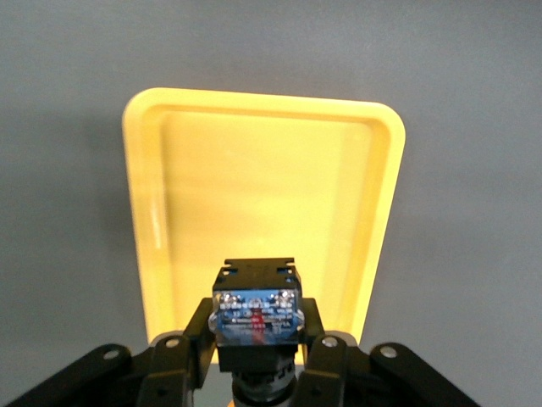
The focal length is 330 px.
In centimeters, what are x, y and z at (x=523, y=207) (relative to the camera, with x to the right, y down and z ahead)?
(29.4, 0.3, 38.1)

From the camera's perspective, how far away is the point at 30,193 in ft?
1.156

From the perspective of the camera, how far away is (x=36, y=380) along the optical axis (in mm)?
460

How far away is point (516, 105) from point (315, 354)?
1.178 feet

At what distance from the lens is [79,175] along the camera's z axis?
13.64 inches

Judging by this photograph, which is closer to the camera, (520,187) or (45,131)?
(45,131)

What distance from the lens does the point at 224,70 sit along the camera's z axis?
0.311m

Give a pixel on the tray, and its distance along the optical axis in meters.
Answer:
(262,178), 0.352 meters

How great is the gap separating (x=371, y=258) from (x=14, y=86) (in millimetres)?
402

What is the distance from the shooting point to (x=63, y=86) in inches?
12.26

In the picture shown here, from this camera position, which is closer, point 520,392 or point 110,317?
point 110,317

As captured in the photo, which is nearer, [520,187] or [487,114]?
[487,114]

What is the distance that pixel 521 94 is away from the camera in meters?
0.330

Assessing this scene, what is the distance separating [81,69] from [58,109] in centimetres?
4.8

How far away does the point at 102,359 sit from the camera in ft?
0.347

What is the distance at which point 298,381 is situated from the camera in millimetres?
90

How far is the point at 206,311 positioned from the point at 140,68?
0.258 metres

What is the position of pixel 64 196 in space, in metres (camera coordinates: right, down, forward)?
(-0.228, -0.009, 0.355)
